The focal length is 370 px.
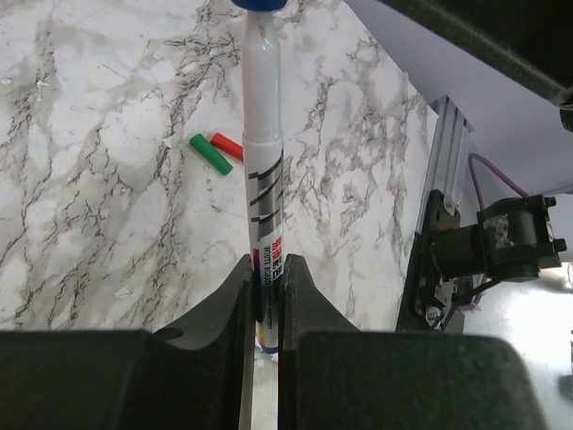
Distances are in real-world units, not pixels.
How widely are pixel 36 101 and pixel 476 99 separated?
634 mm

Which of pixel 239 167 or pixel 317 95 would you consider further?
pixel 317 95

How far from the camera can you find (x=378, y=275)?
1.379ft

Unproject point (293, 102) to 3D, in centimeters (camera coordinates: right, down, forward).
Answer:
(0.8, -12.2, 40.7)

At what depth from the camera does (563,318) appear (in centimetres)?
74.7

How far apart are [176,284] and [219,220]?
0.211ft

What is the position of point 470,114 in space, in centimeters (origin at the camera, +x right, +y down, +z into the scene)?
(32.7, -17.9, 65.6)

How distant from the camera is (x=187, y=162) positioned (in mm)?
307

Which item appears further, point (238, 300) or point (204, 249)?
point (204, 249)

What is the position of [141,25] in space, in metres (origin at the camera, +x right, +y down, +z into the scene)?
(-0.122, -0.160, 0.313)

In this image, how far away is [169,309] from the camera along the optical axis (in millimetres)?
267

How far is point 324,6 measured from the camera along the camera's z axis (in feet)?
1.62

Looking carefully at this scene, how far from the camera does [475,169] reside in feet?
2.15

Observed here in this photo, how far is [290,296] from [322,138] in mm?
342

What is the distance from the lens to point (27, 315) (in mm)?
216

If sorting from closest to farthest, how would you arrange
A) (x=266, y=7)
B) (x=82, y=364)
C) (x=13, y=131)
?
(x=82, y=364), (x=266, y=7), (x=13, y=131)

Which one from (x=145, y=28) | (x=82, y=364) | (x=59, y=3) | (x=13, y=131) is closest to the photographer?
(x=82, y=364)

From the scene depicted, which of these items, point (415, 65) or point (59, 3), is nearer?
point (59, 3)

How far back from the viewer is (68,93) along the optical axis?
0.26 m

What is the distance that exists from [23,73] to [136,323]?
18.3cm

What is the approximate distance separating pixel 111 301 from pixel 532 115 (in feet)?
2.24

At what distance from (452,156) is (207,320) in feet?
2.02

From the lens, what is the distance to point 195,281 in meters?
0.28
